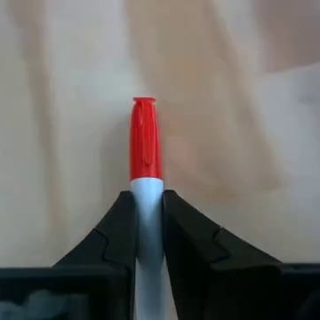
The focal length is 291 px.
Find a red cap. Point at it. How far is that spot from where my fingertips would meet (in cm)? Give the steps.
Where the fingertips would meet: pixel (153, 209), depth ≈ 10.9 cm
Red cap: pixel (144, 141), depth ≈ 10.3 cm
Forward = object depth - fingertip depth = 10.3 - 10.9 = -0.6 cm
Right of the fingertips ≈ -0.4 cm
Down from the fingertips ≈ -2.5 cm
Straight-line distance = √(forward² + right² + down²) = √((-0.6)² + (-0.4)² + (-2.5)²) = 2.6 cm
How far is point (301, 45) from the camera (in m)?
0.118
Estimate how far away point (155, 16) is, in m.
0.138
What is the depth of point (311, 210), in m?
0.097
